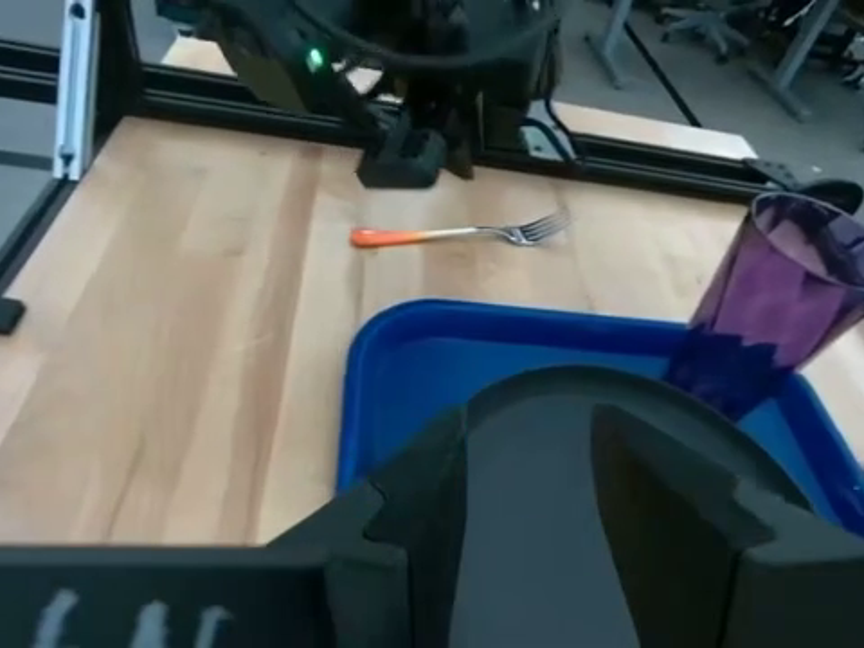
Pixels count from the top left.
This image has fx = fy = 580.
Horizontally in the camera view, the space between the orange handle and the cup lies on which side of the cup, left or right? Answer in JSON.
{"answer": "left"}
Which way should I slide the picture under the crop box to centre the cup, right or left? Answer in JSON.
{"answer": "left"}
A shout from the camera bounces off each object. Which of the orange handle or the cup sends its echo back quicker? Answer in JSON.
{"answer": "the cup"}
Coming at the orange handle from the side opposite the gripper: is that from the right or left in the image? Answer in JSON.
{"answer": "left"}
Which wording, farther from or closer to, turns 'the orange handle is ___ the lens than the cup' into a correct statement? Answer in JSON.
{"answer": "farther from"}
